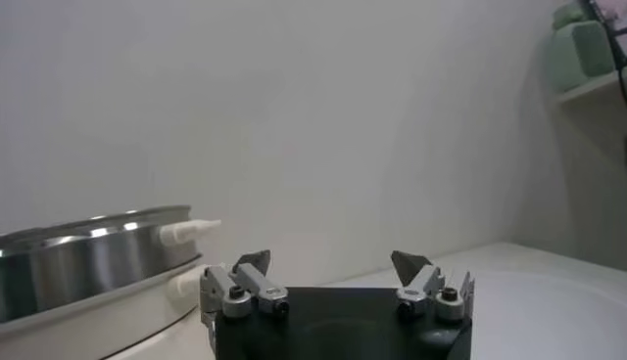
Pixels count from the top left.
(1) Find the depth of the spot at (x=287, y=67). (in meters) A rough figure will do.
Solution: It's roughly 0.70 meters from the lens.
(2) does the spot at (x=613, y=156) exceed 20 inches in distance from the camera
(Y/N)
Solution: Y.
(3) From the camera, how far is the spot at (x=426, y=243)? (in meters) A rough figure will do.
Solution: It's 0.69 meters away.
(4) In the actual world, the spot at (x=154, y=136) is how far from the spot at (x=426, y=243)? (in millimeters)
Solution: My estimate is 636 millimeters.
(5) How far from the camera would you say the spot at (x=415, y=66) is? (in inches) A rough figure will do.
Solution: Its depth is about 27 inches.
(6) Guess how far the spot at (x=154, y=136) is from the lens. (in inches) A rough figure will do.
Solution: The camera is 28 inches from the spot at (x=154, y=136).
